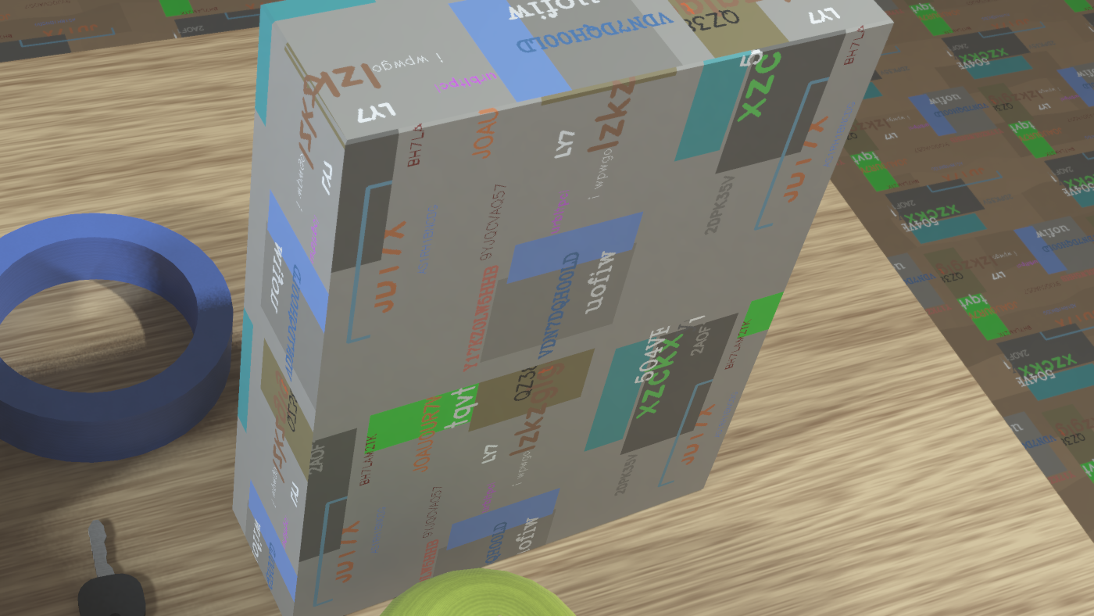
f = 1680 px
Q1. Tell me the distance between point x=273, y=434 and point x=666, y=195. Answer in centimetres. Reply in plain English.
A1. ~14.6 cm

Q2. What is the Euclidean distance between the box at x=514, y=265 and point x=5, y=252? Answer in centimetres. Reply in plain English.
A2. Just about 24.9 cm.

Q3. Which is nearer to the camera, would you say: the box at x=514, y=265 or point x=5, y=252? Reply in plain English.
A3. The box at x=514, y=265, it seems.

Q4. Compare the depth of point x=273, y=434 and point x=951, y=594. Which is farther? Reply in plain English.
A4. It's point x=951, y=594.

